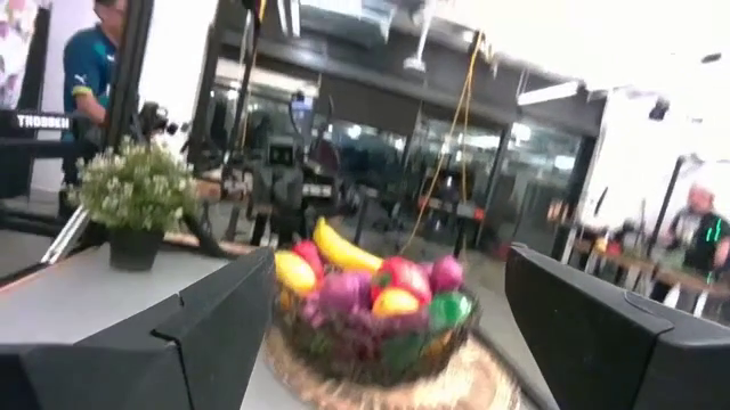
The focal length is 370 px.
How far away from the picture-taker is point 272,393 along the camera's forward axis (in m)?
0.403

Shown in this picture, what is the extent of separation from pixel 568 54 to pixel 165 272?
14.680 feet

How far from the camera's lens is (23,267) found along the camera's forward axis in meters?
0.540

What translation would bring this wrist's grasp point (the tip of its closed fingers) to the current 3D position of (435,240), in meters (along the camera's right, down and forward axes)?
(0.872, 0.445, 4.439)

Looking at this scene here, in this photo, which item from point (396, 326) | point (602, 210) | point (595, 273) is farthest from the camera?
point (602, 210)

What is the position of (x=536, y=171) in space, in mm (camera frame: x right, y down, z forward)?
(2200, -399, 4694)

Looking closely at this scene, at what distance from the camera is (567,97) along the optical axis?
4628 mm

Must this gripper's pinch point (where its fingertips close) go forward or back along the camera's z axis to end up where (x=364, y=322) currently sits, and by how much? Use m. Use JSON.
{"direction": "forward", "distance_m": 0.281}

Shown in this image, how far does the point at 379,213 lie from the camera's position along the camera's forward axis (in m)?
4.483

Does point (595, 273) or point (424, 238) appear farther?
point (424, 238)

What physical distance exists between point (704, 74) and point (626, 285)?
238.0cm

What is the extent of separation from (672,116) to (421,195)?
2882mm

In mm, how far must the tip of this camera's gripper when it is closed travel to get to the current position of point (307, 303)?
350

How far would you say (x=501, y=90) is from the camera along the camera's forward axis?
4.528 meters

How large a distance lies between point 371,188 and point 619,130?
120.63 inches

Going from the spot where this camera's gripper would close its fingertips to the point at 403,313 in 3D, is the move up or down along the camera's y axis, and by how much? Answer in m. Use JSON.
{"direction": "down", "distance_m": 0.107}

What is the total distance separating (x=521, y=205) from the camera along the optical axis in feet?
15.532

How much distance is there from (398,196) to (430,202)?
0.389m

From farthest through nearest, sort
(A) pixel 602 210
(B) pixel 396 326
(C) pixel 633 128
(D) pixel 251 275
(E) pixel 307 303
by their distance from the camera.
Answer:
(C) pixel 633 128 → (A) pixel 602 210 → (E) pixel 307 303 → (B) pixel 396 326 → (D) pixel 251 275

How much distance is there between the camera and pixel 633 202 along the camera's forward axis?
3858mm

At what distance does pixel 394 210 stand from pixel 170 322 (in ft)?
14.535

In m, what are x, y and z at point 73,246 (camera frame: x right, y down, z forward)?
(-0.499, 0.076, 0.637)

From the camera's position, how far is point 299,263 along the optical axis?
1.720 ft

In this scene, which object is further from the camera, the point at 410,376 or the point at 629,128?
the point at 629,128

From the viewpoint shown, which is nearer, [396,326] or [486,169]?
[396,326]

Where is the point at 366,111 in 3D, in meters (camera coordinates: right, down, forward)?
(0.047, -1.077, 4.370)

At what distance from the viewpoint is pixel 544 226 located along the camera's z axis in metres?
4.801
